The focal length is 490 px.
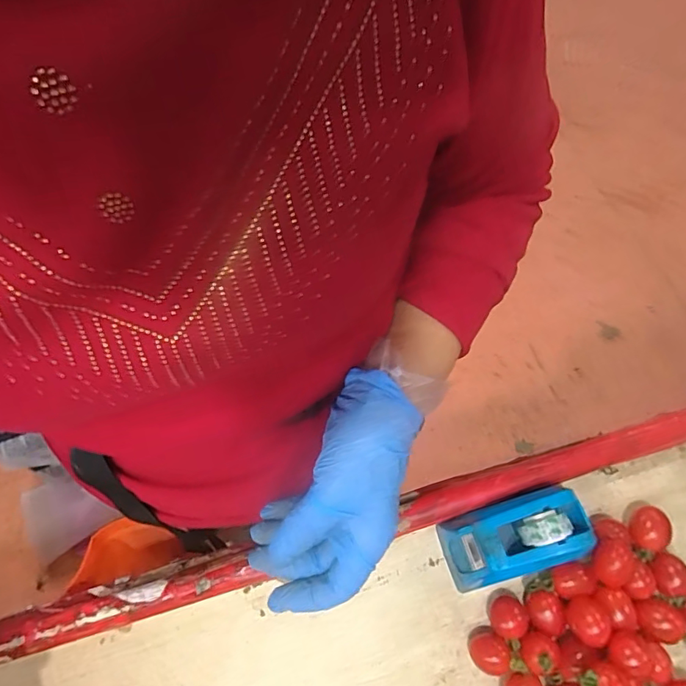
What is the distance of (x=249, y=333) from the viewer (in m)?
0.207

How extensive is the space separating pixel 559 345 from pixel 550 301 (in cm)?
14.3

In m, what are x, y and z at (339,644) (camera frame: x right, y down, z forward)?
(-0.003, 0.238, 0.385)

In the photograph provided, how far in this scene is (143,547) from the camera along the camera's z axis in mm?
581

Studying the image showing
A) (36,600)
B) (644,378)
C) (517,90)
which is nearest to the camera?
(517,90)

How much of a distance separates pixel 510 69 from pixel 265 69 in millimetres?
153

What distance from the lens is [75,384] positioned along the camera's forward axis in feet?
0.656

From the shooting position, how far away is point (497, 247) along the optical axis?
32.5 cm

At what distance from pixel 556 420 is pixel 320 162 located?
51.17 inches

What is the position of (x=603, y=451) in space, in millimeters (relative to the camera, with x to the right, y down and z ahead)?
(218, 91, 410)

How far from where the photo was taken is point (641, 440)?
405 millimetres

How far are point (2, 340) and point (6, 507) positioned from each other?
51.53 inches

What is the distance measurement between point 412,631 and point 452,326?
0.826ft

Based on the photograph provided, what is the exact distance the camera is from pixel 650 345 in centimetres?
140.4

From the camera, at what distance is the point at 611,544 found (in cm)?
37.4

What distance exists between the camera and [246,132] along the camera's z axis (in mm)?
170

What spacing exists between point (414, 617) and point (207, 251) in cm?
34.4

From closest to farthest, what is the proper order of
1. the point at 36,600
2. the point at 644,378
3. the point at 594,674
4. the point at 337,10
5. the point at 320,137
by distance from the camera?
1. the point at 337,10
2. the point at 320,137
3. the point at 594,674
4. the point at 36,600
5. the point at 644,378

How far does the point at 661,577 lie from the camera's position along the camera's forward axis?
0.377m

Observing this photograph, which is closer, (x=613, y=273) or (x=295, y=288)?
(x=295, y=288)

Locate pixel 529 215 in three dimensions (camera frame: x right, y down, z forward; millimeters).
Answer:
(130, -89, 342)

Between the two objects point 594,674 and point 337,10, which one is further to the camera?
point 594,674

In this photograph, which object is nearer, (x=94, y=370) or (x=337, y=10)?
(x=337, y=10)
